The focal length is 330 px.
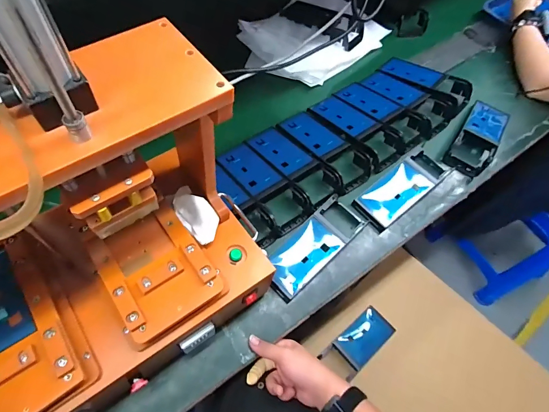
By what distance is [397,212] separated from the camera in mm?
666

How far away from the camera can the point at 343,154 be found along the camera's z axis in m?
0.726

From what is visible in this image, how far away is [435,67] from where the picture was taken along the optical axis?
92.2cm

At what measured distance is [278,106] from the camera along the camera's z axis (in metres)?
0.869

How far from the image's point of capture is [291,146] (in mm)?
698

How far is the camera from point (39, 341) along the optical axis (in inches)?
13.25

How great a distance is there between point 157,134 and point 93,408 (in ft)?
1.204

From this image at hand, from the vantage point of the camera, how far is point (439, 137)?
2.597ft

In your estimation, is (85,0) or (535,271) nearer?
(85,0)

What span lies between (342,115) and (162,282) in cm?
55.4

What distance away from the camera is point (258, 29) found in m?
0.837

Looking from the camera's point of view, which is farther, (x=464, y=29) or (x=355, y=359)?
(x=464, y=29)

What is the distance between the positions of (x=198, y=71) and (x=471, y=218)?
127.0 cm

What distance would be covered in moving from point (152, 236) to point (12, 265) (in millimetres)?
170

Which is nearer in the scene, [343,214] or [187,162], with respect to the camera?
[187,162]

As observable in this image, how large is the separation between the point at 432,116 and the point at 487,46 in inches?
14.45

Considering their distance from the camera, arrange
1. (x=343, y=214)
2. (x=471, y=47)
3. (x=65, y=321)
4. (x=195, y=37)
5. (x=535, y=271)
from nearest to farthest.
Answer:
(x=65, y=321)
(x=343, y=214)
(x=471, y=47)
(x=535, y=271)
(x=195, y=37)

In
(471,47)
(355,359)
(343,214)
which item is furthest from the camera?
(471,47)

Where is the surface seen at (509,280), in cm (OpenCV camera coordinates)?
(82.3, 27.0, 130.2)

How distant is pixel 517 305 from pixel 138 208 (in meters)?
1.525

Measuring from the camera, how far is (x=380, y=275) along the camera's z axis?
922 mm

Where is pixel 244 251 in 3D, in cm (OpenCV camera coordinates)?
(-4.4, 6.4, 46.4)

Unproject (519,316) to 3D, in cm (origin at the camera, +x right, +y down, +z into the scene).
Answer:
(90.0, 41.6, 136.5)
